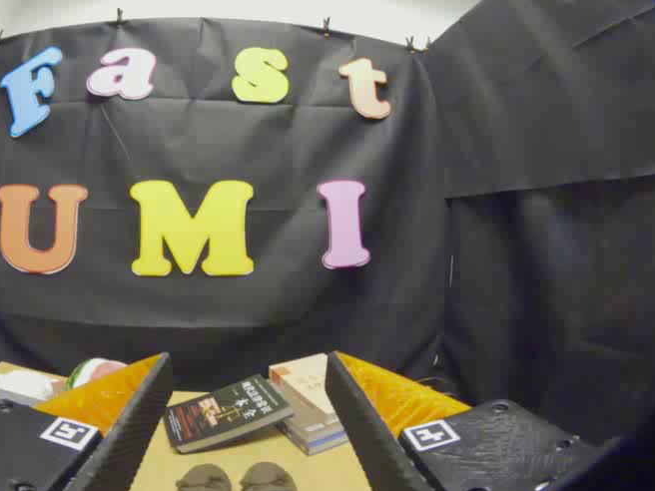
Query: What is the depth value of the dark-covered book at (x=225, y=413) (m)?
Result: 0.555
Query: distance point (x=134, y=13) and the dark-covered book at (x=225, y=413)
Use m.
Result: 1.565
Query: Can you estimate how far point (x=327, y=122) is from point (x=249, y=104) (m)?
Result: 0.275
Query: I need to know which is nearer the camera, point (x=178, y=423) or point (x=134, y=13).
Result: point (x=178, y=423)
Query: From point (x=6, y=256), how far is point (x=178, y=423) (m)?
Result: 0.774
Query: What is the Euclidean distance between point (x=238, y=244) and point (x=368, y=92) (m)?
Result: 0.792
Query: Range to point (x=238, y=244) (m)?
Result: 0.898
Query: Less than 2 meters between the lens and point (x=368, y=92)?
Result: yep
